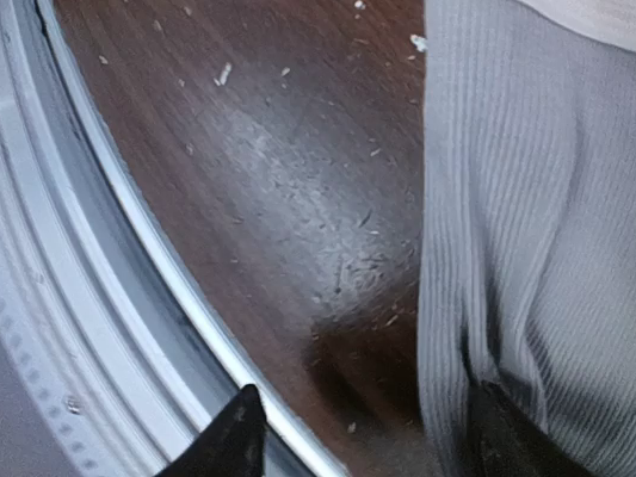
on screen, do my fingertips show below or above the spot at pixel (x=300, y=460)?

above

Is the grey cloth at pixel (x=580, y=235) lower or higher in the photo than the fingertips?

higher

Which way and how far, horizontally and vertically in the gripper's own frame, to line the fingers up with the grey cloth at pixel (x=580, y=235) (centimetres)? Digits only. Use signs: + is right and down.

5.4, -3.9

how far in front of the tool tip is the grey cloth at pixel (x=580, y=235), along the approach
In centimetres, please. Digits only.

1.7

